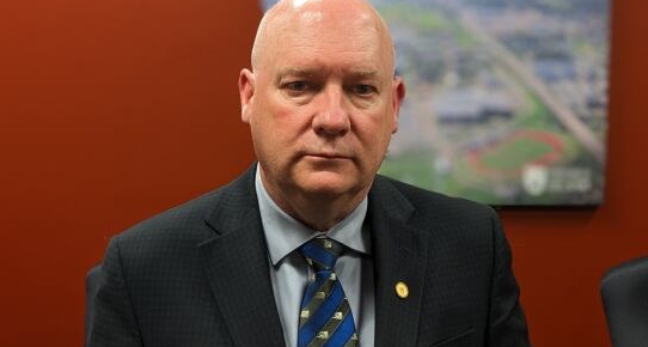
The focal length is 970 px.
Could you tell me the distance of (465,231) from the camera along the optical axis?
1512 mm

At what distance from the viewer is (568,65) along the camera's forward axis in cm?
357

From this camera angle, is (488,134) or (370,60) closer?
(370,60)

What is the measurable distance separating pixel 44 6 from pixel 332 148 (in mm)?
2636

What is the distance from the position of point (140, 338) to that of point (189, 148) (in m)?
2.34

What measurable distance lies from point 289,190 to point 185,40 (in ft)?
7.75

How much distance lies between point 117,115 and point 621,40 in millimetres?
1892

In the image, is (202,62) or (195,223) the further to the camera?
(202,62)

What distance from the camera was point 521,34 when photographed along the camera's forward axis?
357 cm

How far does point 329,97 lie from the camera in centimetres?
131

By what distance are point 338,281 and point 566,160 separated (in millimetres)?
2334

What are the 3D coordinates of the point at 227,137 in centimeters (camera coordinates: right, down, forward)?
(-36, -14, 367)

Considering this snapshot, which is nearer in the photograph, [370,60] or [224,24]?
[370,60]

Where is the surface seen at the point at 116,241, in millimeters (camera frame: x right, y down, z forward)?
(-308, 100, 1443)

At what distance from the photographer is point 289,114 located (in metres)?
1.33

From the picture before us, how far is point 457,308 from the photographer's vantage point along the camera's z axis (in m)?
1.43

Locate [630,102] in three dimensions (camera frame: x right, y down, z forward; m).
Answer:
(1.13, -0.26, 3.60)

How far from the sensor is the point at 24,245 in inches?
148

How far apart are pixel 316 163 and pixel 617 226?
2.58 meters

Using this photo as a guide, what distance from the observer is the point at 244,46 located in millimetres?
3638

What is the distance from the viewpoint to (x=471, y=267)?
1.47m
